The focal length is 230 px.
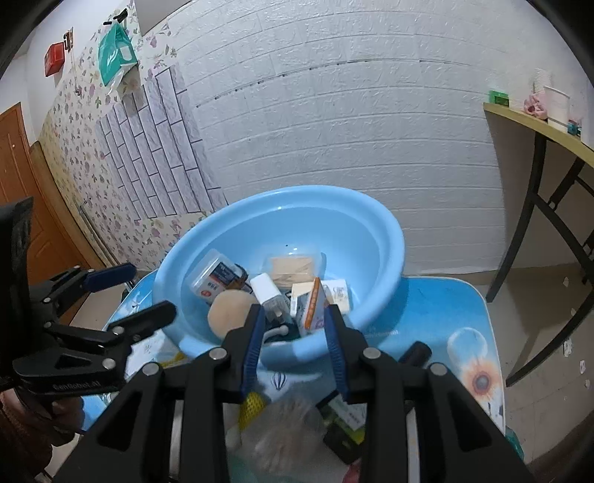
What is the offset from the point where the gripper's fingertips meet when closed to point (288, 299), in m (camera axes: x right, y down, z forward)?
(-0.008, 0.019, 0.127)

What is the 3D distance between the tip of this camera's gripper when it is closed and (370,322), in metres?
0.045

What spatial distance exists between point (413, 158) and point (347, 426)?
2.113 ft

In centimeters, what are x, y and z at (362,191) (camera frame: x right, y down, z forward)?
(20.8, -18.0, 65.6)

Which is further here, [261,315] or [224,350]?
[261,315]

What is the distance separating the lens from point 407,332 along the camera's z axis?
20.1 centimetres

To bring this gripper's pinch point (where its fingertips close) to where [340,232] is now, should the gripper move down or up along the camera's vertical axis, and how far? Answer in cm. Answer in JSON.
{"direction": "up", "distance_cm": 5.9}

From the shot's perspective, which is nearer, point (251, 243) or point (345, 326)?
point (345, 326)

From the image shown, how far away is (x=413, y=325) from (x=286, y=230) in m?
0.204

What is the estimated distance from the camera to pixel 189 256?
25.9 centimetres

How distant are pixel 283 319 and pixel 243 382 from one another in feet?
0.535

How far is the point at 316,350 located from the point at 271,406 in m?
0.073

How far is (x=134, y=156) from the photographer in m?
0.736

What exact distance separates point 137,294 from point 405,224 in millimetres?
764

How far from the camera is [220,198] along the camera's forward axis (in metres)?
0.795

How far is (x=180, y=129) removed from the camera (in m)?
0.633

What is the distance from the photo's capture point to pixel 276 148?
0.629 metres

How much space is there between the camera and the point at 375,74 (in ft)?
1.390

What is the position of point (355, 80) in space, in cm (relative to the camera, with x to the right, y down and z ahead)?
(15.6, -43.5, 44.9)

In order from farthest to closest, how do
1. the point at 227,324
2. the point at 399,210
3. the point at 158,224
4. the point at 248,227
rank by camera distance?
1. the point at 158,224
2. the point at 399,210
3. the point at 248,227
4. the point at 227,324

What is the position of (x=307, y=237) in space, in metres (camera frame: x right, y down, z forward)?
(0.018, -0.018, 0.307)

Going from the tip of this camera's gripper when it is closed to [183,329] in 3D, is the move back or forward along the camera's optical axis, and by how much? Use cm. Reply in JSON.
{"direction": "forward", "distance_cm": 2.4}

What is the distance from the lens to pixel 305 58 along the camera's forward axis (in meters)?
0.433

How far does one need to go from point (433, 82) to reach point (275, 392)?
0.710 meters

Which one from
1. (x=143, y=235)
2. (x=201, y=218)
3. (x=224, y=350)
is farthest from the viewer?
(x=143, y=235)

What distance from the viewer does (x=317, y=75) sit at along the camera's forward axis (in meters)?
0.461

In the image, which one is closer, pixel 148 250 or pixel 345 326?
pixel 345 326
